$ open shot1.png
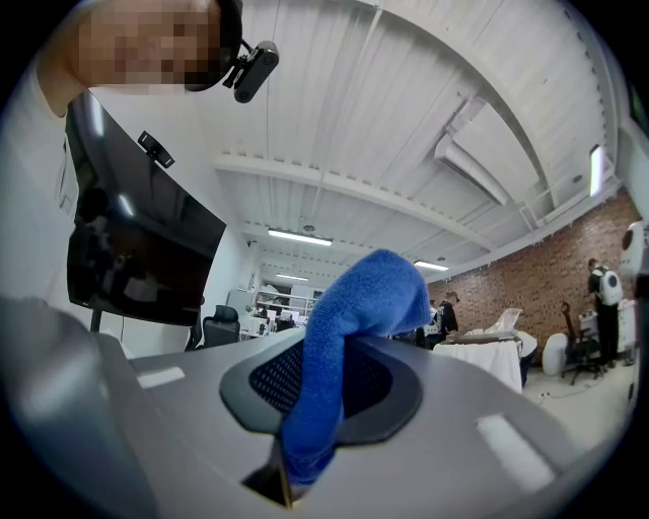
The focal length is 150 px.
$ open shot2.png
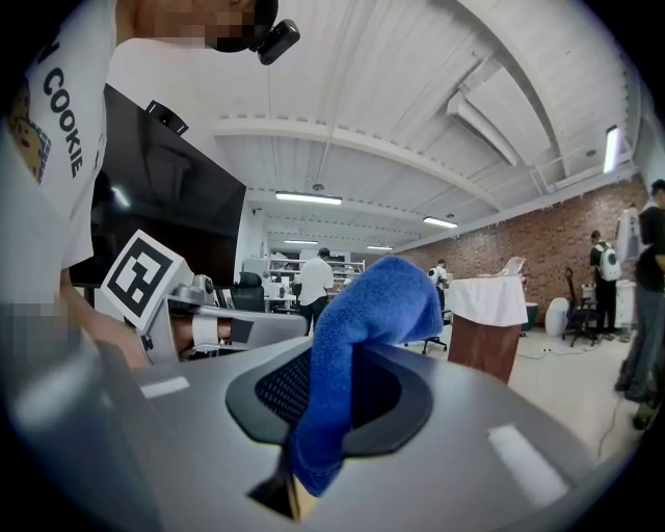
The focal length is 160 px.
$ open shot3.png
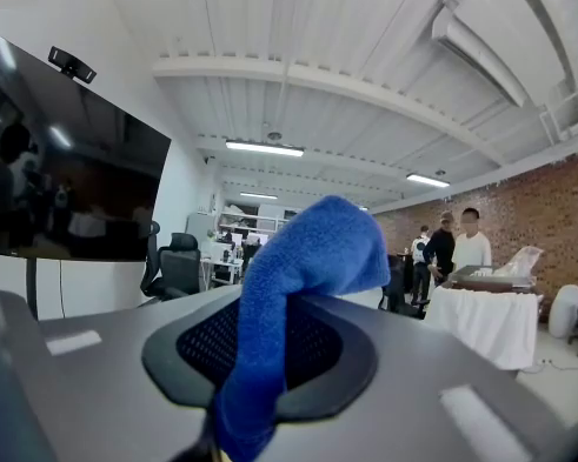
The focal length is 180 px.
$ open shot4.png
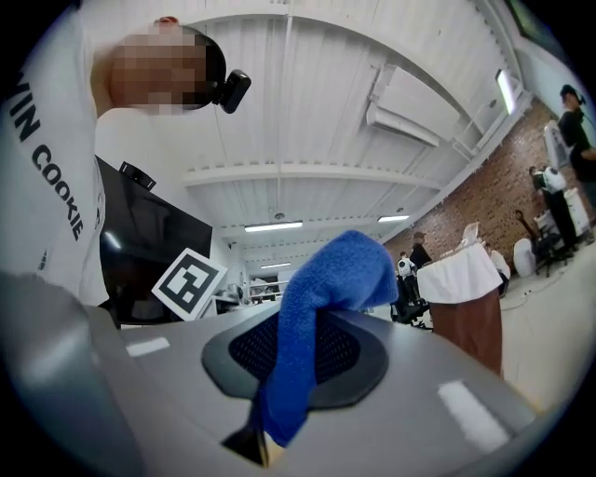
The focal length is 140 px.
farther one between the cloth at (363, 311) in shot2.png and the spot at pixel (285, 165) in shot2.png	spot at pixel (285, 165) in shot2.png
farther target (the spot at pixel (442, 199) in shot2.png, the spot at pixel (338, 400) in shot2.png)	spot at pixel (442, 199) in shot2.png
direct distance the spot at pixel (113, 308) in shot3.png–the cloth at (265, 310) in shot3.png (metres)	2.21
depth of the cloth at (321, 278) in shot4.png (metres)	0.08
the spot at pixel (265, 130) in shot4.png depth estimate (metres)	1.46
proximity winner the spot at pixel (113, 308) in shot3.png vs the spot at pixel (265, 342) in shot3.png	spot at pixel (265, 342) in shot3.png
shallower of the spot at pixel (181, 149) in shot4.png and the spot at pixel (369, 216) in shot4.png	spot at pixel (181, 149) in shot4.png
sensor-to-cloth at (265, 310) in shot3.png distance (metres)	0.09
